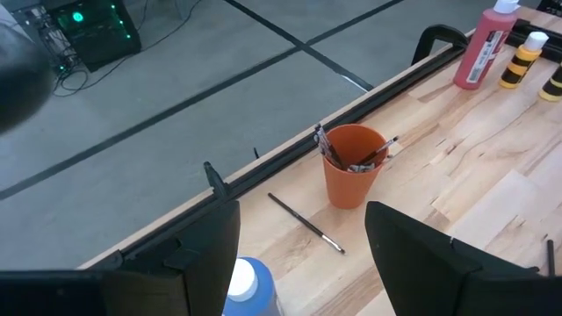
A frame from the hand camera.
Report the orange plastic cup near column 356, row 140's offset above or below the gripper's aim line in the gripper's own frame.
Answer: 1.9 inches down.
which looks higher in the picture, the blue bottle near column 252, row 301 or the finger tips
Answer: The finger tips.
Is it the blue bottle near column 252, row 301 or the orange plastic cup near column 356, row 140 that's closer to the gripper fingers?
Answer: The blue bottle.
